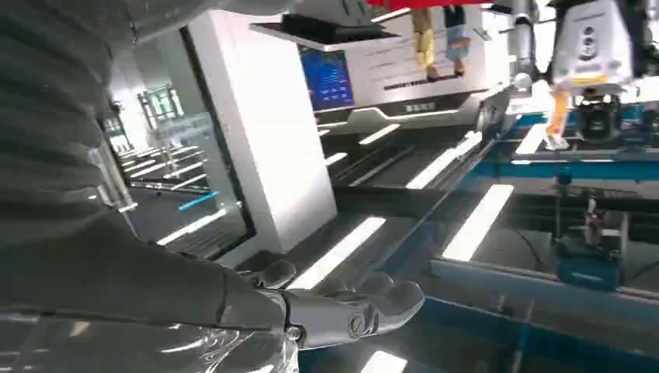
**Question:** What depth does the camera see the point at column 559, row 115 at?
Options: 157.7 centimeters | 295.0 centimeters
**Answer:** 157.7 centimeters

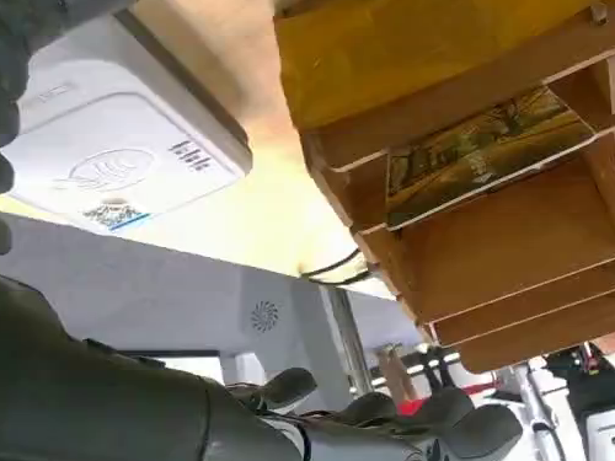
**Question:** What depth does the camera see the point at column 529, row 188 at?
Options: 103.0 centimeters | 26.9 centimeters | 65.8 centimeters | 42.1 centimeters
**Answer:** 26.9 centimeters

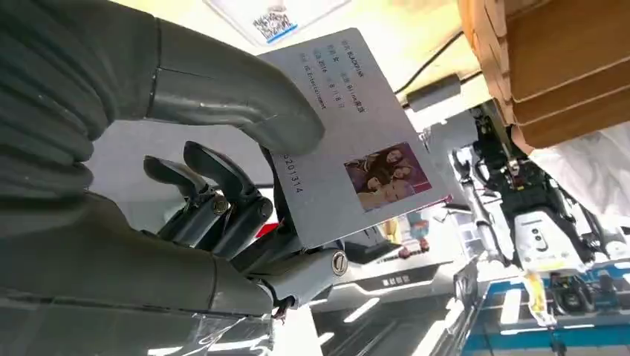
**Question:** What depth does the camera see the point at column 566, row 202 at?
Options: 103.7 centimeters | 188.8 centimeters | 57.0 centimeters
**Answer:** 188.8 centimeters

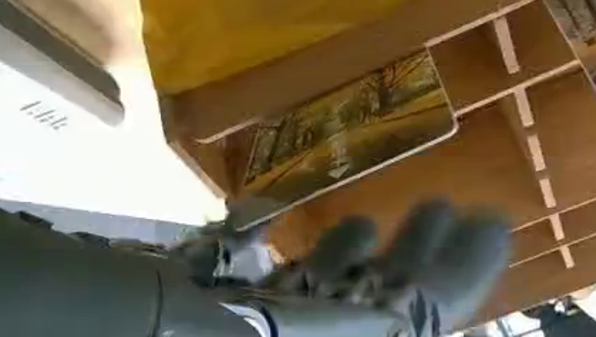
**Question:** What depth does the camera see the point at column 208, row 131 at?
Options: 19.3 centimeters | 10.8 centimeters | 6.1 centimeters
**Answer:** 19.3 centimeters

